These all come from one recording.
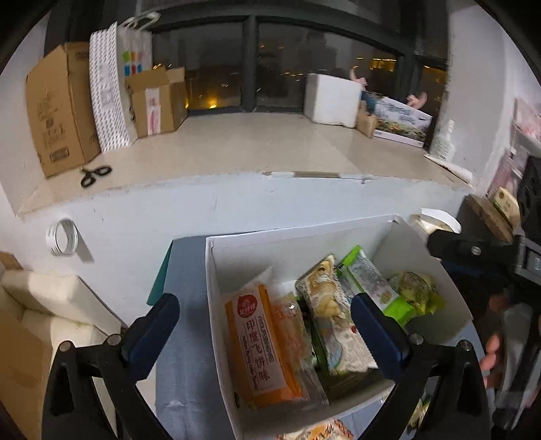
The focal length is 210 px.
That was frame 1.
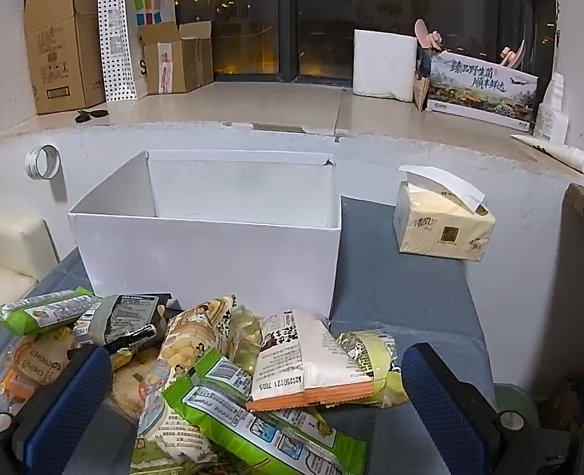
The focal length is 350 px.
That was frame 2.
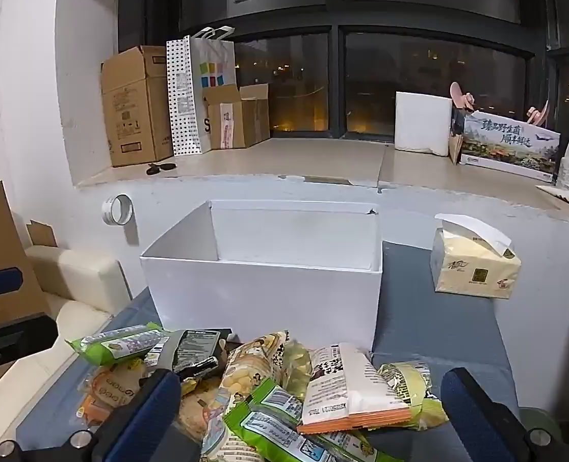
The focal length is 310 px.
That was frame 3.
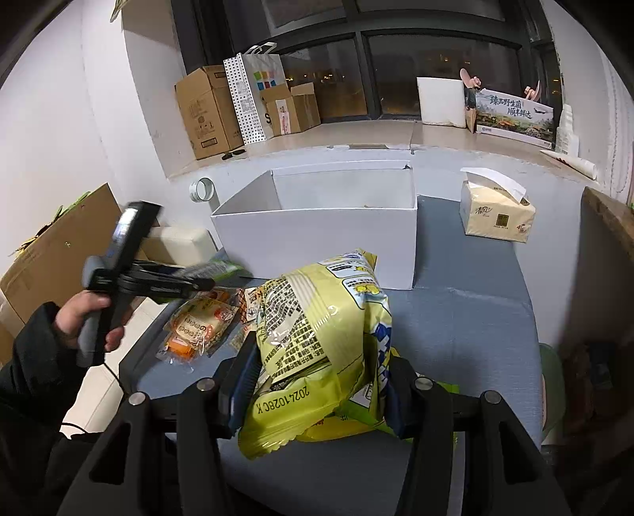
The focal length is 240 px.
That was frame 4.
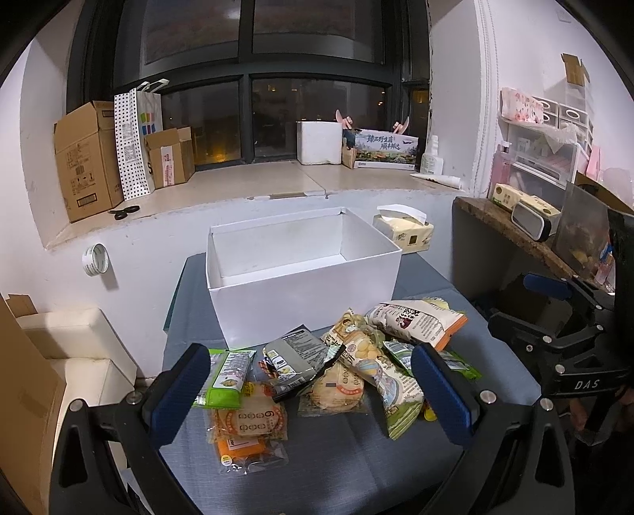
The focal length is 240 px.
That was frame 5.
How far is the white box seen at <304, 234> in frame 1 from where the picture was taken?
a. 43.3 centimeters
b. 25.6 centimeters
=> b.
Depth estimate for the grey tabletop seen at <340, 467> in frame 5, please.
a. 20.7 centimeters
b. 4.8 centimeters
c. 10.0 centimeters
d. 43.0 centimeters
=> a.
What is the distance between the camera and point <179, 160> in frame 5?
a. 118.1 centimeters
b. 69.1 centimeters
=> b.
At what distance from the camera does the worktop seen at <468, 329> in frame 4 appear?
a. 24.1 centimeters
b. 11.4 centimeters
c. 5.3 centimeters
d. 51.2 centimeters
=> a.
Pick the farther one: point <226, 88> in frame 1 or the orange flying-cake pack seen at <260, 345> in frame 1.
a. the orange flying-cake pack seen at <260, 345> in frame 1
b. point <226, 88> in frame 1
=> b.
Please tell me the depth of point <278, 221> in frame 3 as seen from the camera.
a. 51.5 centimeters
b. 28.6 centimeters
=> a.
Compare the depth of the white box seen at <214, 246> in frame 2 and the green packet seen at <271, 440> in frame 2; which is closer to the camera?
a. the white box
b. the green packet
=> b.
